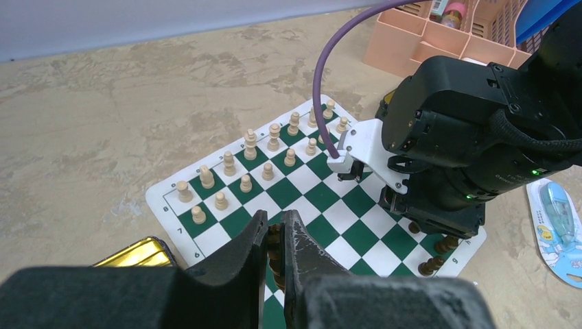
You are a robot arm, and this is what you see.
Q: Can you see whether the spot at <9, 143> or the spot at <18, 23> is farther from the camera?
A: the spot at <18, 23>
Q: Can you see whether the spot at <160, 258> or the spot at <189, 157> is farther from the camera?
A: the spot at <189, 157>
Q: Can you see whether the spot at <186, 29> or the spot at <420, 108> is farther from the camera?
A: the spot at <186, 29>
Q: The spot at <464, 194> is how far from the camera in mm?
A: approx. 243 millimeters
Q: What's the straight distance from the spot at <160, 258> over to the spot at <189, 157> in mm?
A: approx. 170 millimeters
